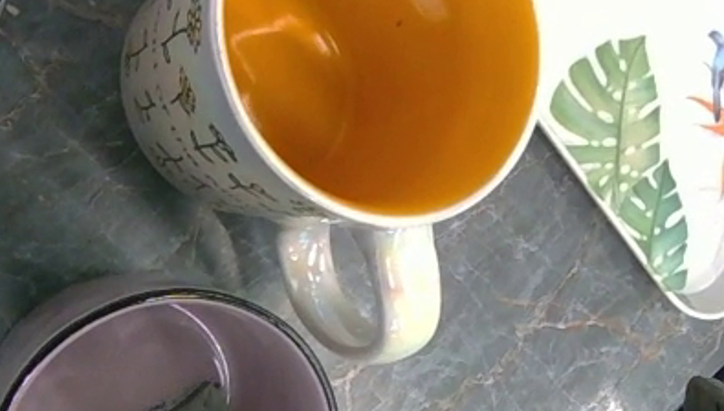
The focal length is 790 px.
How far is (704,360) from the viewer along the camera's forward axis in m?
0.406

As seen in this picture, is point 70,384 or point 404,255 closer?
point 404,255

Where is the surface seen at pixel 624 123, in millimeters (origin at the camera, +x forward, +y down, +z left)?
(369, -39, -124)

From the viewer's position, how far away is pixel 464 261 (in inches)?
13.33

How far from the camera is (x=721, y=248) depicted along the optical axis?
1.319ft

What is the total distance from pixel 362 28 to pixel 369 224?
102mm

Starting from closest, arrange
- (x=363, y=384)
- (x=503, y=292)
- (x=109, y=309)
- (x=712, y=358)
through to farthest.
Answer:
1. (x=109, y=309)
2. (x=363, y=384)
3. (x=503, y=292)
4. (x=712, y=358)

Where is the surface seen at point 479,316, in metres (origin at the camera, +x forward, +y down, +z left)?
(0.342, 0.049, -0.052)

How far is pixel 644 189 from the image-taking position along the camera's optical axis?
0.376m

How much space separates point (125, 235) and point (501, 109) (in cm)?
14.0

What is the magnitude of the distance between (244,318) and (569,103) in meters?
0.201

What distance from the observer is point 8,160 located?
26.6 centimetres

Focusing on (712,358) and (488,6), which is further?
(712,358)

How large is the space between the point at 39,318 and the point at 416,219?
119 millimetres

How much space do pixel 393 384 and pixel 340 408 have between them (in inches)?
0.97

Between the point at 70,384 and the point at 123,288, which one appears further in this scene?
the point at 70,384

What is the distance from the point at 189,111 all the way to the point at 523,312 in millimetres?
203

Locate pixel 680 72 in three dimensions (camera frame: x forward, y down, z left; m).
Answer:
(0.382, -0.066, -0.157)

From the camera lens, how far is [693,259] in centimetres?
39.3

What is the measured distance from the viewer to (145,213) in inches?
11.16

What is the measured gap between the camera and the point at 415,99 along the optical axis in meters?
0.250

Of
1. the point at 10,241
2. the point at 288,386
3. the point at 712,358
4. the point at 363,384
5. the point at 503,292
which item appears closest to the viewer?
the point at 288,386

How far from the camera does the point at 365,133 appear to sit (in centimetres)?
27.7
